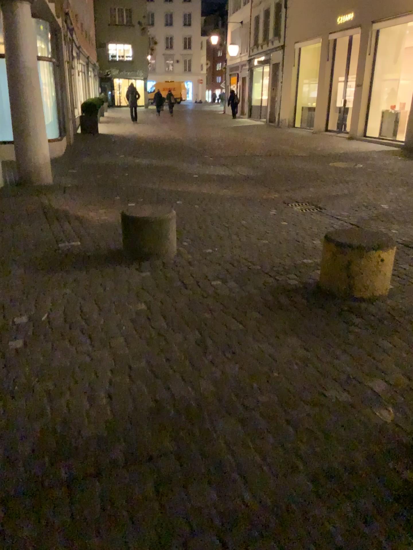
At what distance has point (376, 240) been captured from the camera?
3.27m

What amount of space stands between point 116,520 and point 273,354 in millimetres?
1261

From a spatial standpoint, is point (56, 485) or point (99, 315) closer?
point (56, 485)

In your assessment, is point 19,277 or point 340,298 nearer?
point 340,298

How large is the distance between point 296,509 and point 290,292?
6.49ft

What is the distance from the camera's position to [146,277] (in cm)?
361

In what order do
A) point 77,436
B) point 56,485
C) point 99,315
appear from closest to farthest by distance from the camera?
point 56,485, point 77,436, point 99,315

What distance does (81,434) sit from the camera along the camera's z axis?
6.23 ft

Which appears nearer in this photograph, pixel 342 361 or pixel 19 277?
pixel 342 361

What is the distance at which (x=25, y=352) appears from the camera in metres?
2.53

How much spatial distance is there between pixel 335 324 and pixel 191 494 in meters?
1.62

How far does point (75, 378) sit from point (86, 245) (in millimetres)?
2316

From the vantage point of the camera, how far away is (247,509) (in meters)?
1.53

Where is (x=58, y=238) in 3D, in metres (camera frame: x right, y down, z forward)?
(-1.49, -0.31, 4.61)

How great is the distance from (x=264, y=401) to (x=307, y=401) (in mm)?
200

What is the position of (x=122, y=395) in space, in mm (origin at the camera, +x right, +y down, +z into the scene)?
(-390, 595, 2152)

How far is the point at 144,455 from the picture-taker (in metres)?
1.78

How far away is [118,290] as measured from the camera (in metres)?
3.36

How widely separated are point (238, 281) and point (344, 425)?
1.74 m

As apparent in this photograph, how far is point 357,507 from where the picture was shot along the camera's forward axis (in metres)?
1.55

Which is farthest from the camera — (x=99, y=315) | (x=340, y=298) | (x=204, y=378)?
(x=340, y=298)

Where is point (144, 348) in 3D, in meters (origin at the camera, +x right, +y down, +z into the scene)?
(-0.35, 0.44, 2.57)

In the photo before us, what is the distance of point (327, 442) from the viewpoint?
6.05ft
